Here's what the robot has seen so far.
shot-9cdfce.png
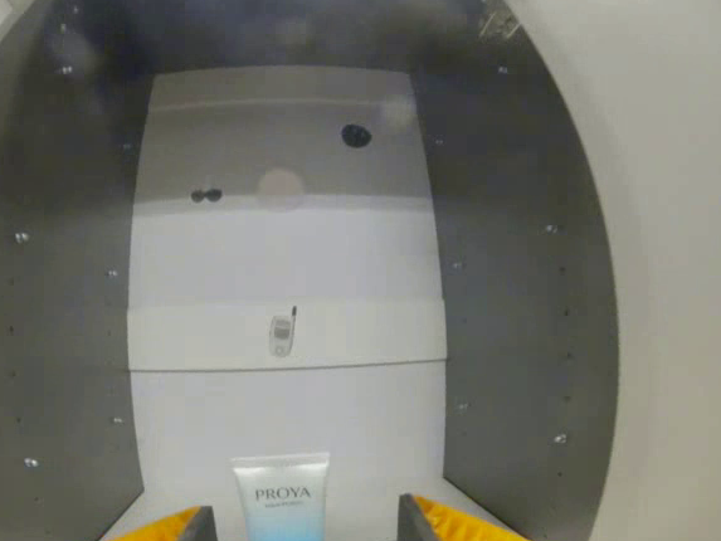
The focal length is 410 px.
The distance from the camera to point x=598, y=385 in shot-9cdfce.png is 207 millimetres.
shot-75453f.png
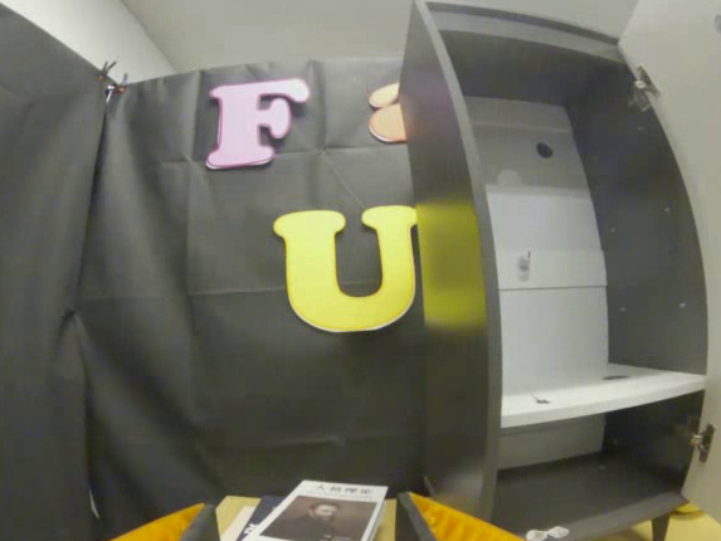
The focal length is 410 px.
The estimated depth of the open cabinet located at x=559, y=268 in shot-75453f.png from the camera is 729 millimetres.
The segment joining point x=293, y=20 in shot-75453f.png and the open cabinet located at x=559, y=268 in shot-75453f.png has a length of 2228 millimetres.
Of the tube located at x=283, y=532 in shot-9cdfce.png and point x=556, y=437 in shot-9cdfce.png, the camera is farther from point x=556, y=437 in shot-9cdfce.png.
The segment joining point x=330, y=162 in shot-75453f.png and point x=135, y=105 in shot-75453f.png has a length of 657 millimetres.
